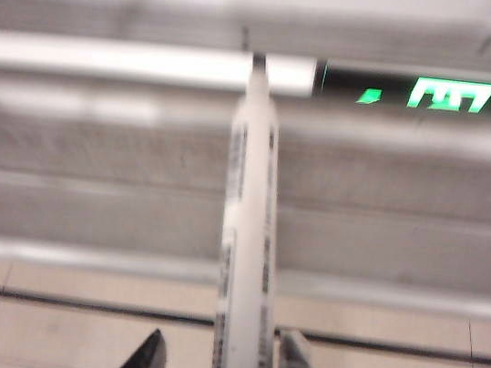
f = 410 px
For the fingers to line up with the tray at (97, 53), the hand should shift 1.9 inches to the left.
In the pointing direction, the distance still to close between the jaws and the tray at (97, 53) is 3.2 inches.
Distance from the claw tips to the marker at (248, 237) is estimated at 1.0 inches.
In the eye-in-hand camera, the up/down gap between the gripper's aim and the tray at (97, 53) is 1.7 inches up.
